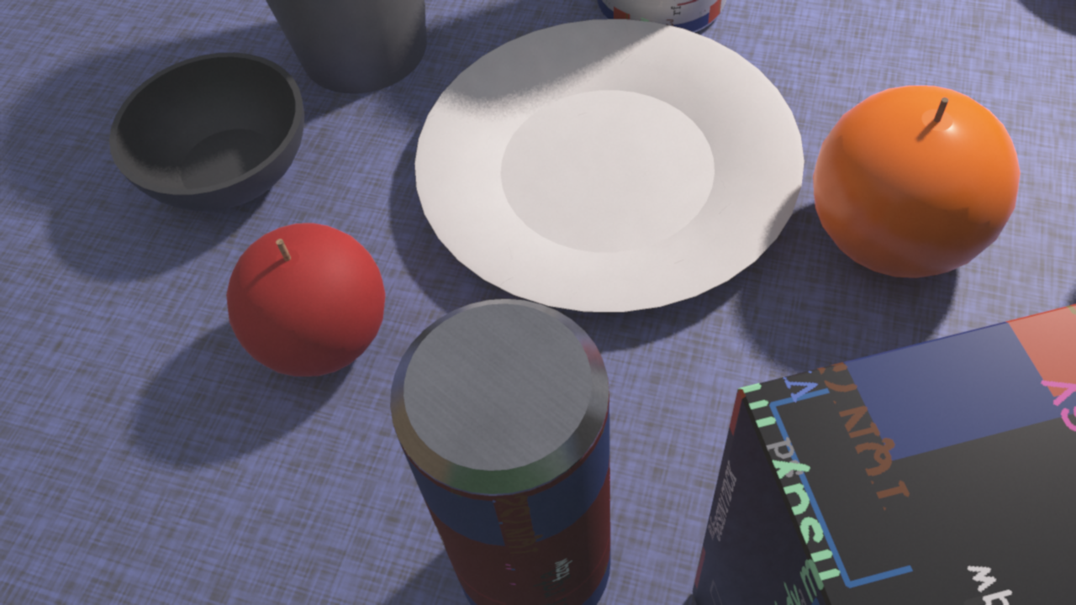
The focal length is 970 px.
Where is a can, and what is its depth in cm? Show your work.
Location: (511, 450)
Opposite edges: (405, 453), (610, 451)
Span in the image = √((610 - 405)² + (453 - 451)²) = 205 px
Real span ≈ 5.1 cm
Depth = focal length · real span / span in the image = 970 · 5.1 / 205 = 24.1 cm
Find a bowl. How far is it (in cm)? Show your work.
Location: (209, 131)
Opposite edges: (110, 131), (303, 131)
Span in the image = 303 - 110 = 193 px
Real span ≈ 8.6 cm
Depth = focal length · real span / span in the image = 970 · 8.6 / 193 = 43.2 cm
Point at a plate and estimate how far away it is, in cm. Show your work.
Location: (609, 165)
Opposite edges: (415, 165), (803, 165)
Span in the image = 803 - 415 = 388 px
Real span ≈ 16.8 cm
Depth = focal length · real span / span in the image = 970 · 16.8 / 388 = 42.0 cm
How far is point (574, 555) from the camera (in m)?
0.272
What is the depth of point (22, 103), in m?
0.490
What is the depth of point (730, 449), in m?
0.231
